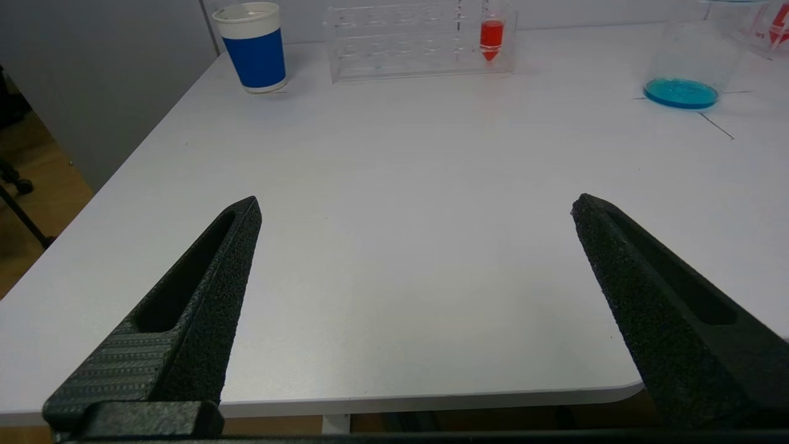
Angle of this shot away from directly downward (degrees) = 48°
